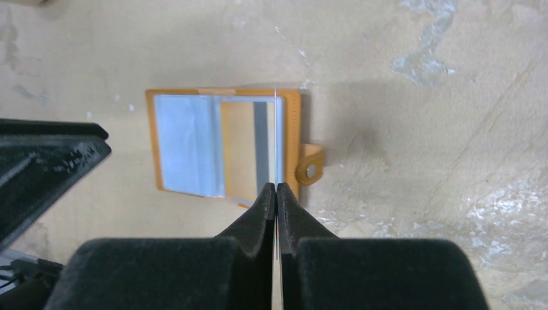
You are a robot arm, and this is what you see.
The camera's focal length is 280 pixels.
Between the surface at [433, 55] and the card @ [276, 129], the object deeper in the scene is the card @ [276, 129].
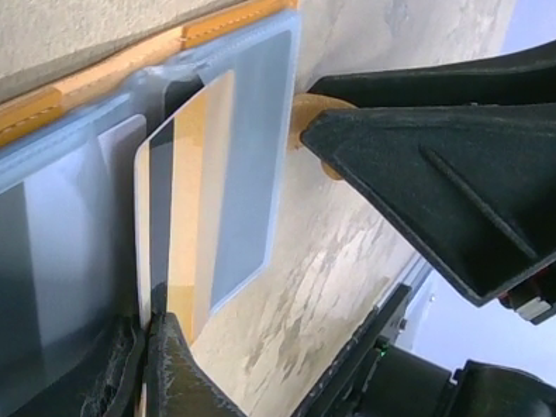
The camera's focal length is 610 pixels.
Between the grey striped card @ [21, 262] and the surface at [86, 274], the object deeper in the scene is the surface at [86, 274].
